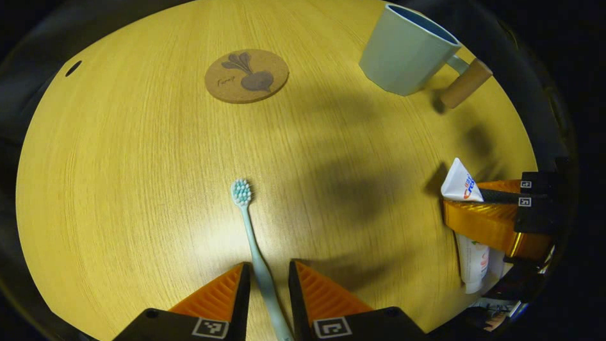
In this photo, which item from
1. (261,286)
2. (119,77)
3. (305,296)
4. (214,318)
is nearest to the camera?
(214,318)

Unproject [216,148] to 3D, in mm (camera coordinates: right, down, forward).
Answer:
(-66, -20, 146)

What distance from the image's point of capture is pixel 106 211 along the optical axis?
115 millimetres

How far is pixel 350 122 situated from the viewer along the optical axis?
169 mm

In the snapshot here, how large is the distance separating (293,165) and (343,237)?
7.1cm

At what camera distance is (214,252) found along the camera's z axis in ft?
0.407

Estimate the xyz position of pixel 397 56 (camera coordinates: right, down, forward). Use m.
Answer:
(0.088, -0.113, 0.140)

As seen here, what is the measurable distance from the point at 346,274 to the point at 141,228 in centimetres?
16.6

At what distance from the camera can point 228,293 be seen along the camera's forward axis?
88 millimetres

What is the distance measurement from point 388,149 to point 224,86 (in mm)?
157

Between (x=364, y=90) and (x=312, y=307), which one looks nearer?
(x=312, y=307)

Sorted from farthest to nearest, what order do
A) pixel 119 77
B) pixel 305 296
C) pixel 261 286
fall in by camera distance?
pixel 119 77 > pixel 261 286 > pixel 305 296

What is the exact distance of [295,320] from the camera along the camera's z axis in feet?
0.263

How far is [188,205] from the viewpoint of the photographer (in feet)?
0.429

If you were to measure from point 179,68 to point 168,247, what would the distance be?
204mm

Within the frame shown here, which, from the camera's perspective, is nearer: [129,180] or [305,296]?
[305,296]

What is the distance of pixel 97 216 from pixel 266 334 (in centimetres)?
19.4

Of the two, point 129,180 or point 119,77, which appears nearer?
point 129,180

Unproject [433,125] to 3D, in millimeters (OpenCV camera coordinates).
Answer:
(144, -57, 186)

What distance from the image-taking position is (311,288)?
0.097 meters

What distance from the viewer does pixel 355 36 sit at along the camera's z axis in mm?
214

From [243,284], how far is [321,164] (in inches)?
4.31

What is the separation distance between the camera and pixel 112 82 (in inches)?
6.05
